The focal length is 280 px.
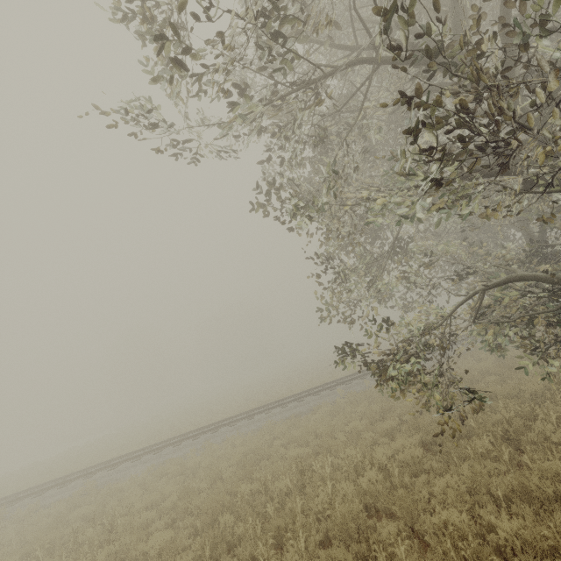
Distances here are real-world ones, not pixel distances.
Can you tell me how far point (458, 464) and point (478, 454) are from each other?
66cm

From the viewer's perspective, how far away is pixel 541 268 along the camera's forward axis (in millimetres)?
7824

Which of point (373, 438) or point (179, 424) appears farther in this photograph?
point (179, 424)

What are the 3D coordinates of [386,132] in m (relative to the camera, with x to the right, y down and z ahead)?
(3.78, -5.29, 10.05)

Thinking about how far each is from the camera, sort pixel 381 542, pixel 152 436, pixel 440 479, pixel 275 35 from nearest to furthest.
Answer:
pixel 275 35, pixel 381 542, pixel 440 479, pixel 152 436

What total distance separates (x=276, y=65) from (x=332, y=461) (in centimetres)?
1299

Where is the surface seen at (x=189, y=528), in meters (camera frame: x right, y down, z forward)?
(-2.49, 6.79, 7.70)

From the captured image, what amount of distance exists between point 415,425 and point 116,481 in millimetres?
14356

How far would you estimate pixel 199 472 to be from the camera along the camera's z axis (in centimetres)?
1176

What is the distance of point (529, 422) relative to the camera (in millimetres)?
7473

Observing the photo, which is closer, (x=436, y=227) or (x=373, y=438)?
(x=436, y=227)

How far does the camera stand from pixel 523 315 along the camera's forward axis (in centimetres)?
662

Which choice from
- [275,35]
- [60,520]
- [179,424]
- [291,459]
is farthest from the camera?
[179,424]

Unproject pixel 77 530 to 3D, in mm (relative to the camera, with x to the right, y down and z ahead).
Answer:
(-6494, 8009, 8977)

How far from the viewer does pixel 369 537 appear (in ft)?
16.0

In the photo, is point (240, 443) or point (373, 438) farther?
point (240, 443)
